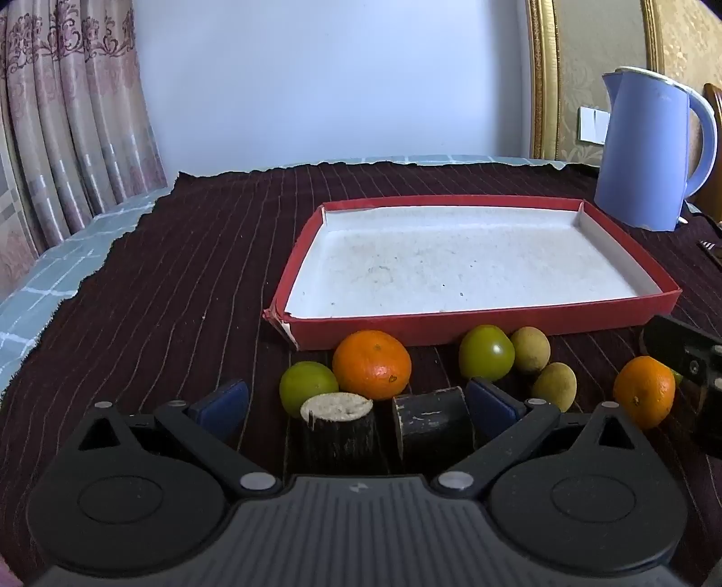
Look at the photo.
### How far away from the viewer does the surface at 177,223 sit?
~46.2 centimetres

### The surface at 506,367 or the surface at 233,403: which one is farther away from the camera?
the surface at 506,367

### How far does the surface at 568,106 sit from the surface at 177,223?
~88.0 centimetres

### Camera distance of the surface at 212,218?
~45.3 centimetres

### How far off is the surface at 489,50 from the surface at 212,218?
~79.0 centimetres

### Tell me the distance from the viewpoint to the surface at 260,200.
~49.0 centimetres

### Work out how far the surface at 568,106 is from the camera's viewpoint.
~60.3 centimetres

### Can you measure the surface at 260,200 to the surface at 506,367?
~43.6 centimetres

